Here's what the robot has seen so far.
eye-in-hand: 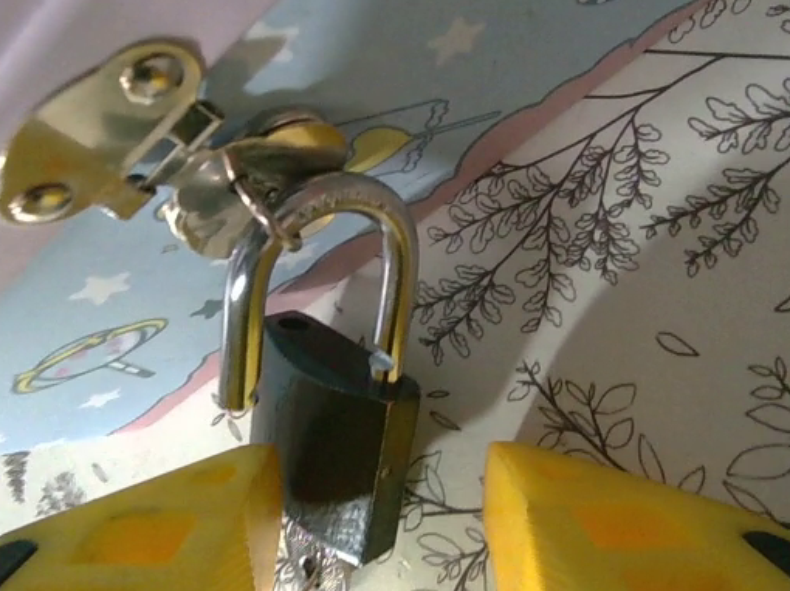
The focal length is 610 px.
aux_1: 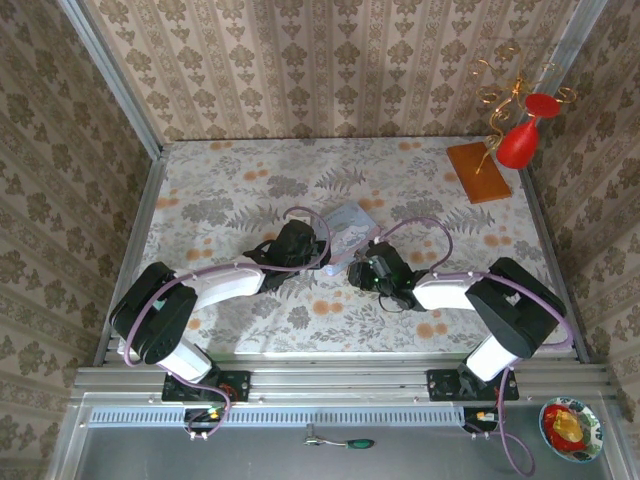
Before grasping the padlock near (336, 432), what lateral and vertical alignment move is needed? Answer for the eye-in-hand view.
7 mm to the left; 9 mm up.
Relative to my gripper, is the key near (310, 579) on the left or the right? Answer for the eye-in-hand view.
Left.
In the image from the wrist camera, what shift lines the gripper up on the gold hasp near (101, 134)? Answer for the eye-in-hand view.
28 mm to the left; 57 mm up.
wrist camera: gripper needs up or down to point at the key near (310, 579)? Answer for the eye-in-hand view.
Down.
